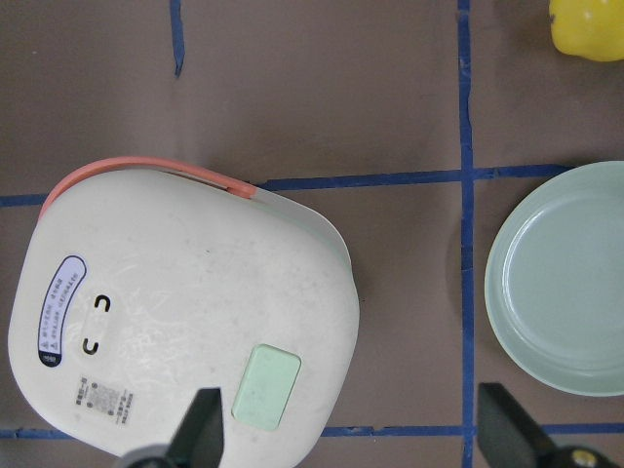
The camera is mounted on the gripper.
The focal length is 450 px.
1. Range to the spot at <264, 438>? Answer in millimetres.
240
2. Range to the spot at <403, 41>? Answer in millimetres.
379
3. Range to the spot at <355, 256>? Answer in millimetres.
408
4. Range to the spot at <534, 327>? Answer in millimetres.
393
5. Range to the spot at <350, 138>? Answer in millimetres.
393
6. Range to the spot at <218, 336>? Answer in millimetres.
231
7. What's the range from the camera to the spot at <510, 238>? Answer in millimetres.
380
